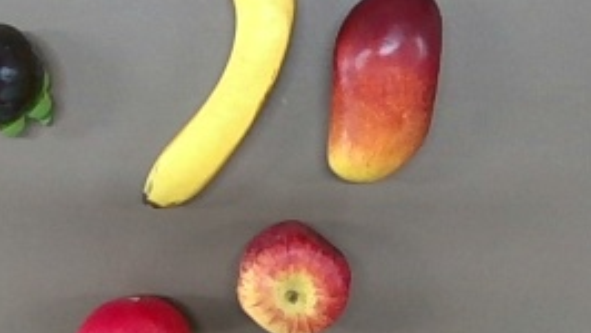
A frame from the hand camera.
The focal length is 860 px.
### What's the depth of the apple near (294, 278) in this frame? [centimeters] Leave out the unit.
51.1

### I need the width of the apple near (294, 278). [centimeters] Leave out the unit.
6.9

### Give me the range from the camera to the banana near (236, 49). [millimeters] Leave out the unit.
514

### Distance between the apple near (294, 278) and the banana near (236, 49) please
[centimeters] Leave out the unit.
14.0

